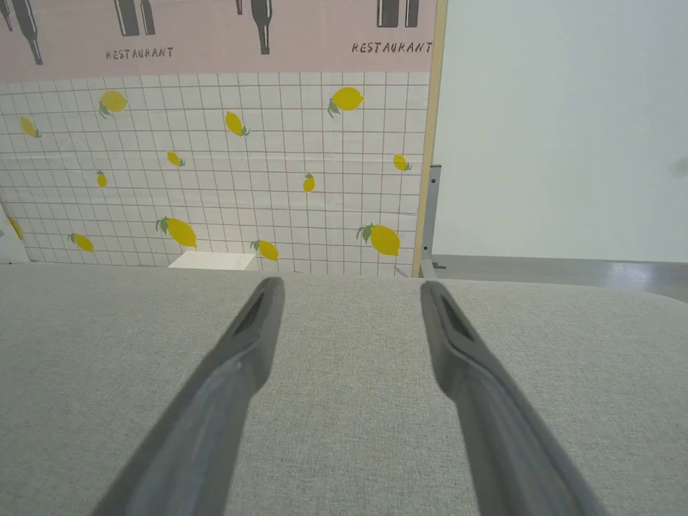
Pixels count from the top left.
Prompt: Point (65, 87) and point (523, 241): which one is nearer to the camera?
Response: Point (65, 87) is nearer the lens.

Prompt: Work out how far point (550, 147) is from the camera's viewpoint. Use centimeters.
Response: I'd estimate 98.1 cm.

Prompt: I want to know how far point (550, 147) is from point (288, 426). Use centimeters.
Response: Estimated: 104.1 cm.

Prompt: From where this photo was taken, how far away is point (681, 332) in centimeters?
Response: About 36.6 cm from the camera.

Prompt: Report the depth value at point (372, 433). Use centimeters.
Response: I'd estimate 25.3 cm.

